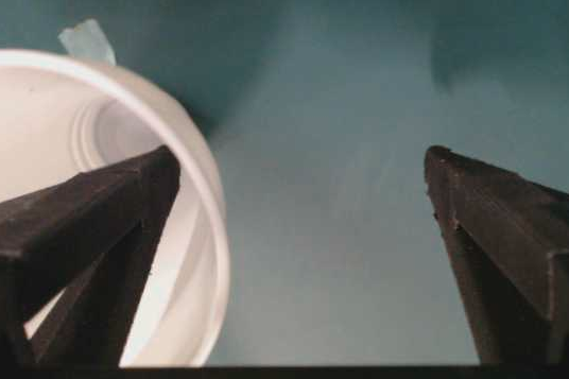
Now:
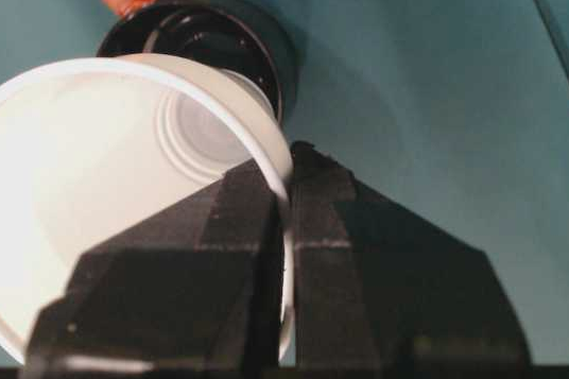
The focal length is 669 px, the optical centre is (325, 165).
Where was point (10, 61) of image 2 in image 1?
out of view
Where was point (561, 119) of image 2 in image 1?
out of view
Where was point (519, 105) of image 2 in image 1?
out of view
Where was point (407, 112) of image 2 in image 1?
out of view
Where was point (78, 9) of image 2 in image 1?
out of view
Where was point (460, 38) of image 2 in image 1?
out of view
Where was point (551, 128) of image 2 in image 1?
out of view
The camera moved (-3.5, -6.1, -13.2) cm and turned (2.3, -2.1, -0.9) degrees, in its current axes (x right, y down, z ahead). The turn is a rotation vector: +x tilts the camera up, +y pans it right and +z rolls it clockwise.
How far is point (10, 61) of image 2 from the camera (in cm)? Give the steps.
Match in image 1: out of view, so can't triangulate
Depth by eye ≈ 30.1 cm
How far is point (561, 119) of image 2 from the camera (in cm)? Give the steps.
Match in image 1: out of view, so can't triangulate
Depth by eye ≈ 28.8 cm
